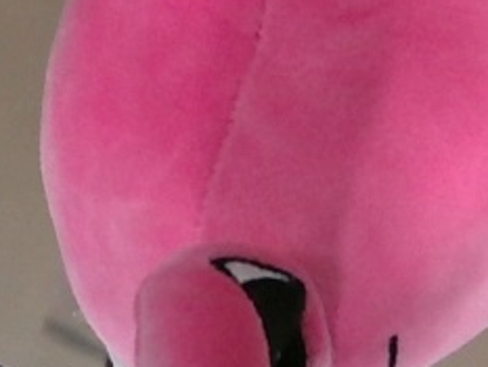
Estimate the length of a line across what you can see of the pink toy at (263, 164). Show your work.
Real size: about 12.2 cm
Opposite edges: (68, 4), (473, 337)
Size in the image = sqrt((473 - 68)^2 + (337 - 4)^2) = 524 px
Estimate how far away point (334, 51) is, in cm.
17.1
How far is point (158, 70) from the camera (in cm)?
17.6
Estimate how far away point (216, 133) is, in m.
0.170
